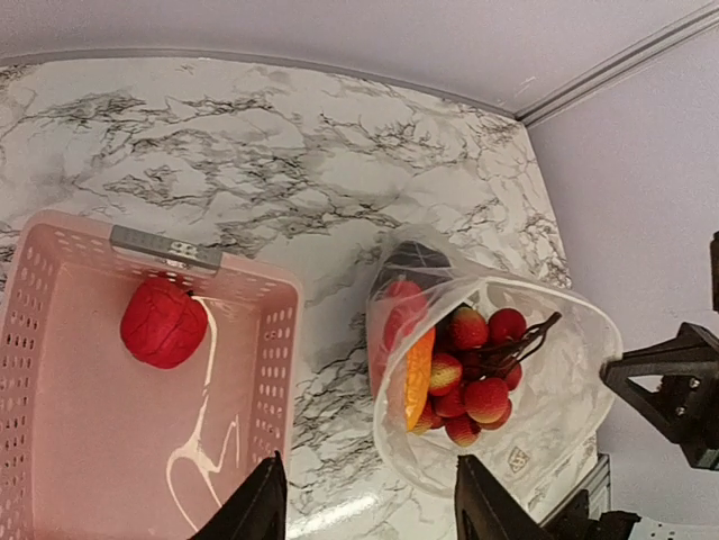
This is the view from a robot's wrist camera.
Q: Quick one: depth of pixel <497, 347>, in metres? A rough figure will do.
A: 0.31 metres from the camera.
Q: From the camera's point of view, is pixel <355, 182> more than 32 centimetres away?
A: Yep
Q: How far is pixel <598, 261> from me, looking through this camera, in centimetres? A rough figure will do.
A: Approximately 63 centimetres.
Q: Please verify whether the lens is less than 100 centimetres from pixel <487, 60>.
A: Yep
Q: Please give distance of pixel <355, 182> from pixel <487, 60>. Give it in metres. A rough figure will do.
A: They're about 0.32 metres apart.
